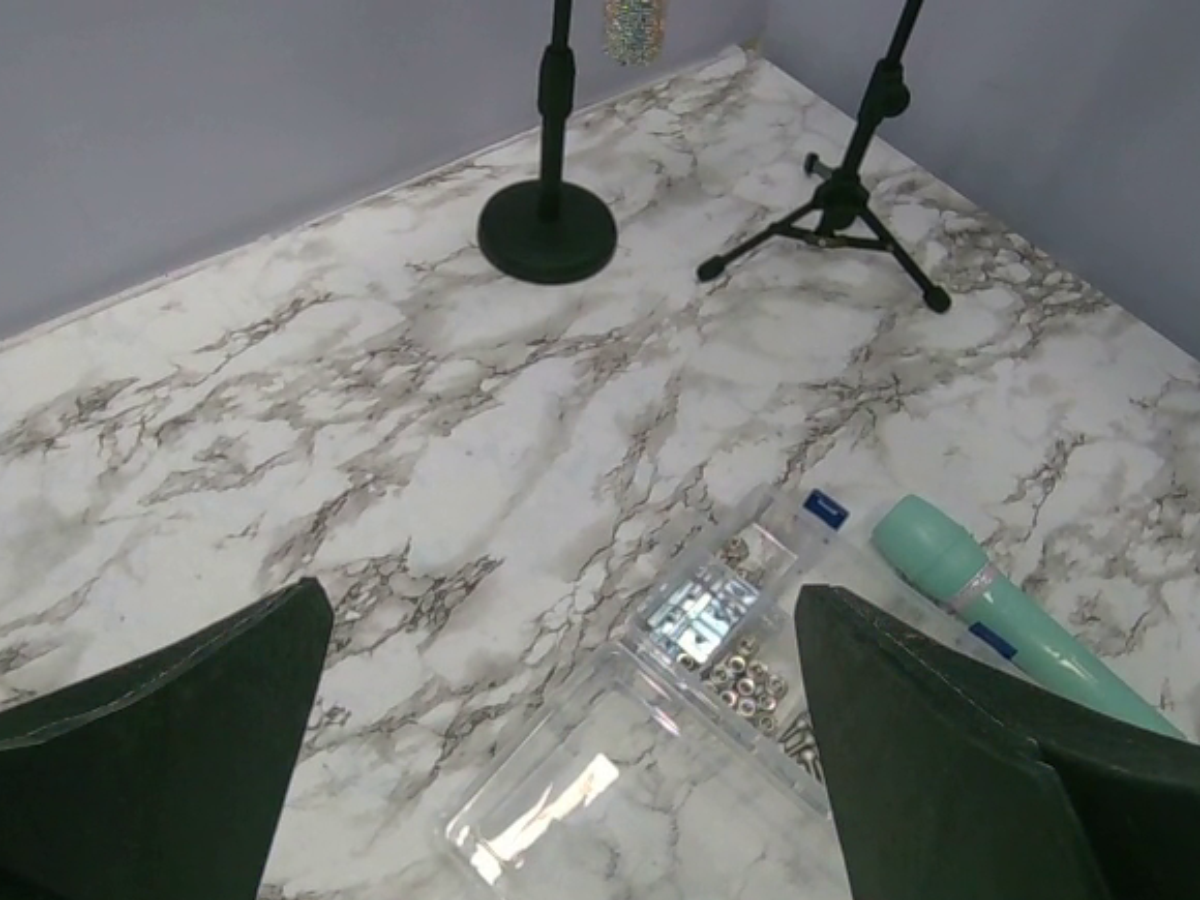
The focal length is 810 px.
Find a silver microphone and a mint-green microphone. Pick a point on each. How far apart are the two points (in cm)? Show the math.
Silver microphone: pixel (644, 42), depth: about 49.3 cm
Mint-green microphone: pixel (930, 549), depth: about 48.2 cm
Offset in the image plane: about 35.4 cm
Depth offset = 49.3 - 48.2 = 1.1 cm
Total distance = sqrt(offset in the image plane^2 + depth offset^2) = sqrt(35.4^2 + 1.1^2) = 35.4 cm
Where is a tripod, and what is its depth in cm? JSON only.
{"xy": [841, 195], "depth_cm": 60.8}
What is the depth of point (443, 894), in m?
0.392
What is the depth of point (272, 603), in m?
0.131
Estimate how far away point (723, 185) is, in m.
0.702
